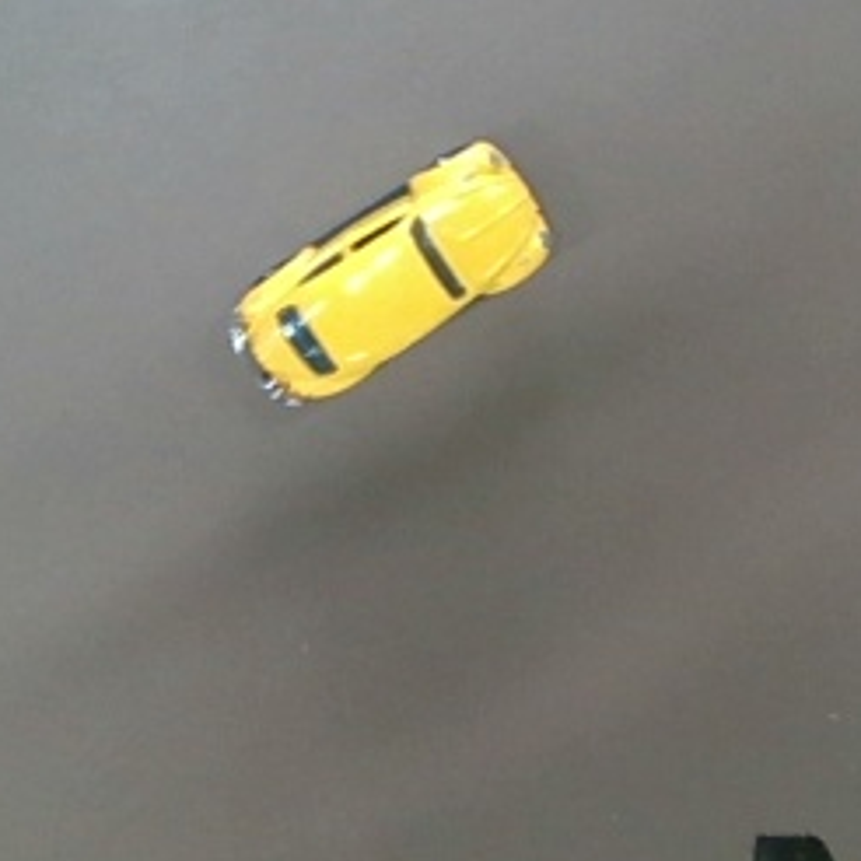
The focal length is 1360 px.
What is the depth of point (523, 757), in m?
0.503
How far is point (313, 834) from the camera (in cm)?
50.2
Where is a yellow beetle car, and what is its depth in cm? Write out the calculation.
Location: (456, 236)
Edge pixels: (255, 366), (528, 189)
Size in the image = sqrt((528 - 255)^2 + (366 - 189)^2) = 325 px
Actual size: about 10.7 cm
Distance from the camera = focal length * actual size / size in the image = 1360 * 10.7 / 325 = 44.8 cm
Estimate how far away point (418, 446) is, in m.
0.478
